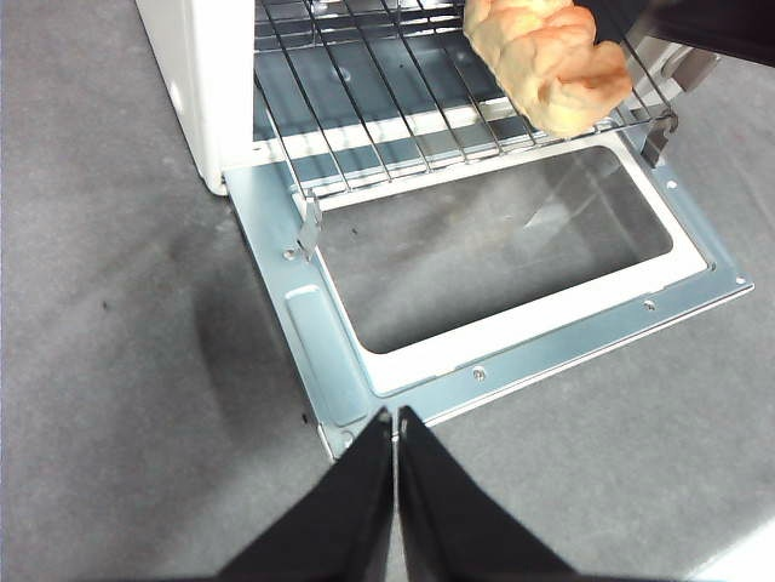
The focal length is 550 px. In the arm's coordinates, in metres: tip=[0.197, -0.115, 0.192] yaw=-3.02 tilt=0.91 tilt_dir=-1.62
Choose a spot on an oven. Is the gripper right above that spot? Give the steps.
Oven: pixel (451, 254)
Where the gripper would land: (324, 530)
Gap right in the picture ≈ 0.070 m
Gap up in the picture ≈ 0.165 m
Picture right, in the arm's axes = (cos(yaw), sin(yaw)) = (cos(-3.02), sin(-3.02)) = (-0.993, -0.121)
Picture up, in the arm's axes = (-sin(yaw), cos(yaw)) = (0.121, -0.993)
Move = gap right · picture right + gap up · picture up = 0.070 · (-0.993, -0.121) + 0.165 · (0.121, -0.993) = (-0.050, -0.172) m
New position = tip + move = (0.197, -0.115) + (-0.050, -0.172) = (0.147, -0.287) m
Distance to move = √((-0.050)² + (-0.172)²) = 0.179 m
Lined up (within 0.02 m)? 0.179 ≥ 0.02, so no
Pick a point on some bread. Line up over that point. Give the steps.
Bread: pixel (563, 79)
Where the gripper would land: (324, 530)
Gap right in the picture ≈ 0.104 m
Gap up in the picture ≈ 0.214 m
Picture right, in the arm's axes = (cos(yaw), sin(yaw)) = (cos(-3.02), sin(-3.02)) = (-0.993, -0.121)
Picture up, in the arm's axes = (-sin(yaw), cos(yaw)) = (0.121, -0.993)
Move = gap right · picture right + gap up · picture up = 0.104 · (-0.993, -0.121) + 0.214 · (0.121, -0.993) = (-0.077, -0.225) m
New position = tip + move = (0.197, -0.115) + (-0.077, -0.225) = (0.120, -0.340) m
Distance to move = √((-0.077)² + (-0.225)²) = 0.238 m
Lined up before moving (within 0.02 m)? 0.238 ≥ 0.02, so no
